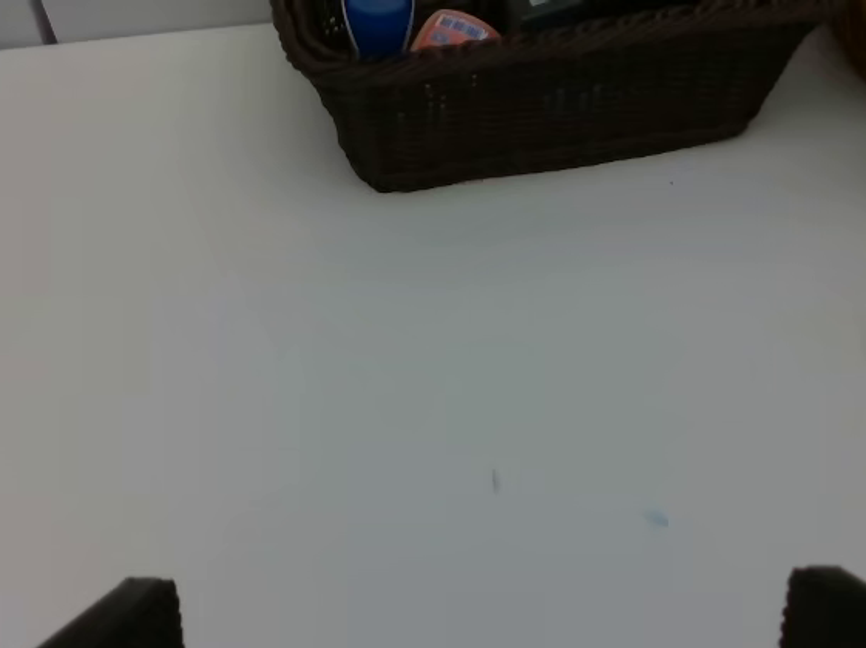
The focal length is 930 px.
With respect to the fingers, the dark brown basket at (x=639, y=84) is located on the right.
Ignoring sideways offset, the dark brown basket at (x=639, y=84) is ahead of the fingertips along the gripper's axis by 37.8 cm.
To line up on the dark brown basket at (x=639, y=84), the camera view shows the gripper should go up.
